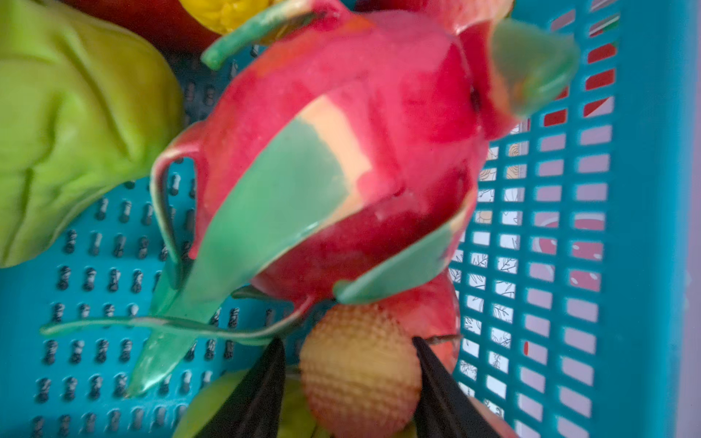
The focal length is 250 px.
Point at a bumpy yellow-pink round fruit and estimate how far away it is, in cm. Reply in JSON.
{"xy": [359, 361], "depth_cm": 7.4}
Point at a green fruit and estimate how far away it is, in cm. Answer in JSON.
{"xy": [91, 96], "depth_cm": 6.7}
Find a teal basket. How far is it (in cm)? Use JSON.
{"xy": [568, 262], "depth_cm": 9.8}
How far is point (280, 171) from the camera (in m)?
0.052
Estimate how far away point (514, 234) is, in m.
0.116
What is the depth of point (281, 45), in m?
0.067
